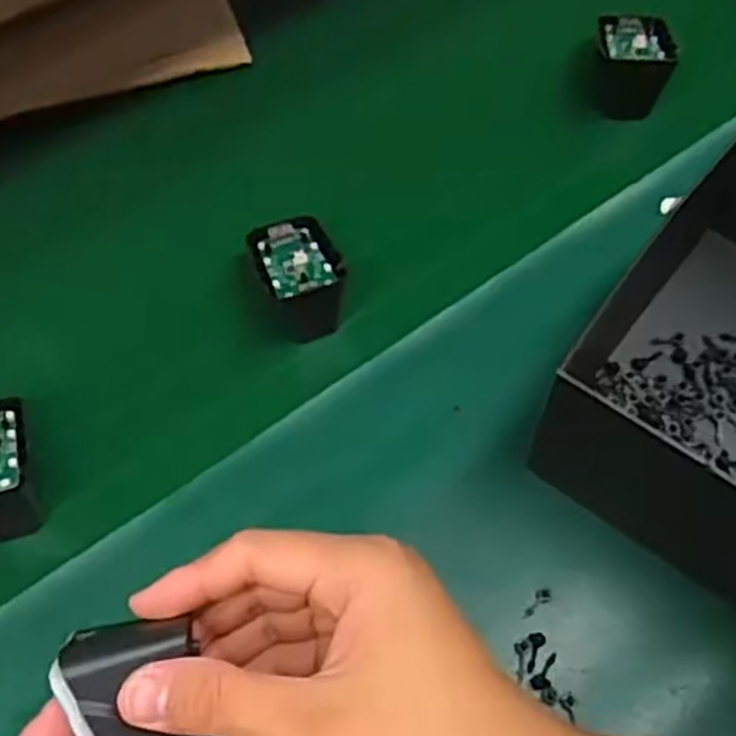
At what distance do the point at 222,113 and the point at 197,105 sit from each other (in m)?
0.02

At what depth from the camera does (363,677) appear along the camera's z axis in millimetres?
248

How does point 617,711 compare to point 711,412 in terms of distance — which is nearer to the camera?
point 617,711

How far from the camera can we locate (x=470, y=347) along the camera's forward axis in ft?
1.40

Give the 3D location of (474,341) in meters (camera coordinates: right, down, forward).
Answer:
(0.053, -0.012, 0.426)

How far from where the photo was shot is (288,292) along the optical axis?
0.43 meters

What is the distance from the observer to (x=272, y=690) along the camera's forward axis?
246mm

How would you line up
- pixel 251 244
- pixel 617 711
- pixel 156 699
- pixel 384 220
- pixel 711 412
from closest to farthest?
1. pixel 156 699
2. pixel 617 711
3. pixel 711 412
4. pixel 251 244
5. pixel 384 220

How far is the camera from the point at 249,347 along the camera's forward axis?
1.516 ft

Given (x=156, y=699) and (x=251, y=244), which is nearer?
(x=156, y=699)

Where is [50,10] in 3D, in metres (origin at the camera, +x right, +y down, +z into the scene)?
(-0.212, -0.236, 0.580)

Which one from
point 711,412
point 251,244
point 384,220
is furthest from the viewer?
point 384,220

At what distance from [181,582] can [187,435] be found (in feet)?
0.56

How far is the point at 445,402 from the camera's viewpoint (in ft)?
1.39

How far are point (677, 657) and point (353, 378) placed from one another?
198 millimetres

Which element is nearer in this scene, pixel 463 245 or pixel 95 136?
pixel 463 245

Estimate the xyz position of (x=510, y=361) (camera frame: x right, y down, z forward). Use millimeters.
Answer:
(70, -2, 419)

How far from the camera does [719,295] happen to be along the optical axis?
1.488ft

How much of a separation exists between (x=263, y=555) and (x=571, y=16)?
1.557ft

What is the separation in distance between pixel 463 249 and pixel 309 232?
0.299ft

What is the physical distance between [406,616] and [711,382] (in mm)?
239

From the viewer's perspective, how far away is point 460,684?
0.25 metres

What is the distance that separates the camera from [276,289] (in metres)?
0.43
